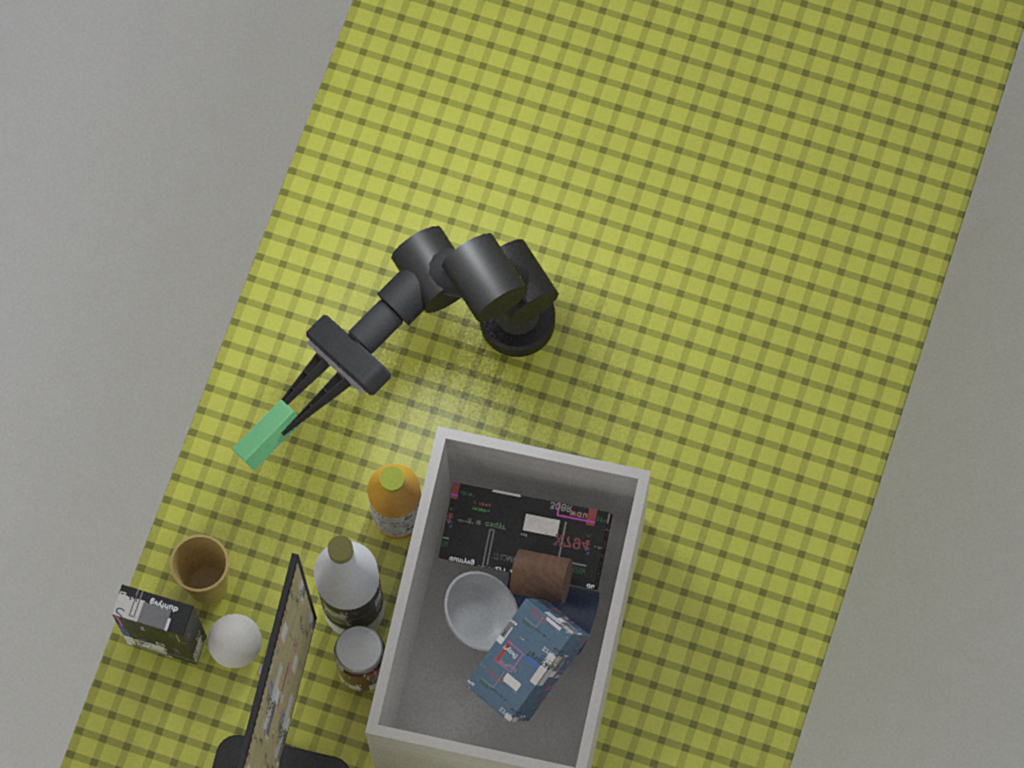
Between the bottle located at (x=349, y=585) and the box located at (x=527, y=660), the distance is 0.2 m.
The range from the camera to the block located at (x=265, y=436) is 4.0 m.
The box located at (x=527, y=660) is at a depth of 3.9 m.
From the viewpoint of this photo, the bottle located at (x=349, y=585) is 3.9 m away.
Between the surface at (x=1001, y=421) and the surface at (x=426, y=656), the nearer to the camera turns out to be the surface at (x=426, y=656).
From the block located at (x=265, y=436) to the surface at (x=1019, y=533) it is 1.4 m.
